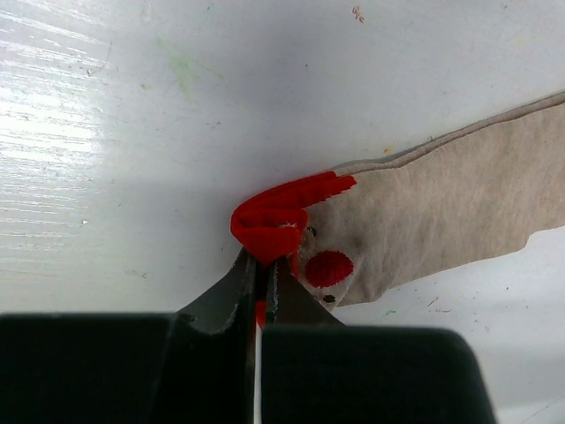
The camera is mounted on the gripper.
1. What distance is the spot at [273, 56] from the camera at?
about 11.9cm
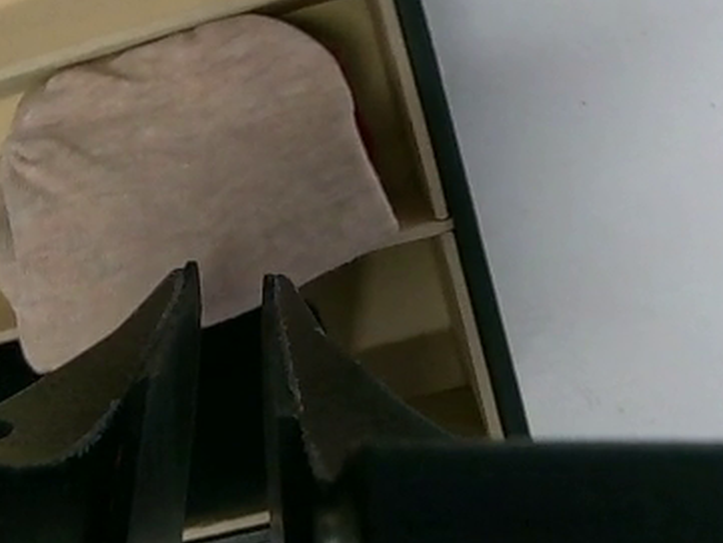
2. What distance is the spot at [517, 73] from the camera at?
about 21.6cm
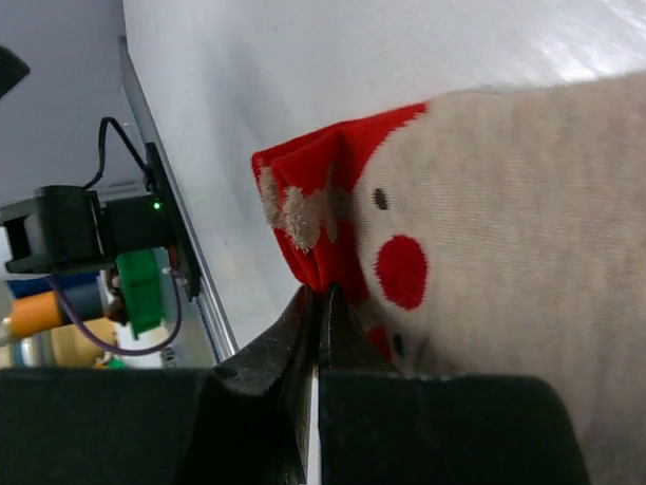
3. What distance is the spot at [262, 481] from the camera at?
about 5.8cm
